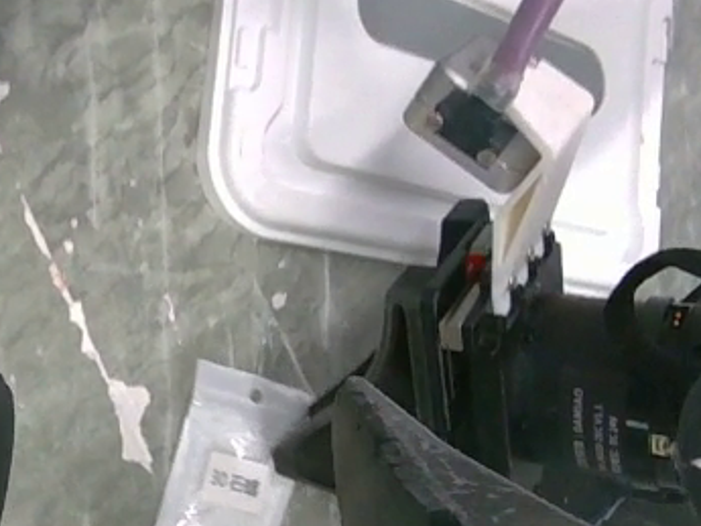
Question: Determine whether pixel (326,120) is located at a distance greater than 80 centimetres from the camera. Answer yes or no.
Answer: No.

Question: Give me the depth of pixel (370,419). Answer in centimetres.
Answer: 12.0 centimetres.

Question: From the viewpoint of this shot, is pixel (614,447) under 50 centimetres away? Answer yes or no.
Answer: Yes.

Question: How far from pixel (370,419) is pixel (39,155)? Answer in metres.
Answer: 0.226 metres.

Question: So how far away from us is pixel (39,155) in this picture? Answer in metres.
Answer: 0.305 metres.

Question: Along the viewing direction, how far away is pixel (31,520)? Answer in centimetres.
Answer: 29.9 centimetres.

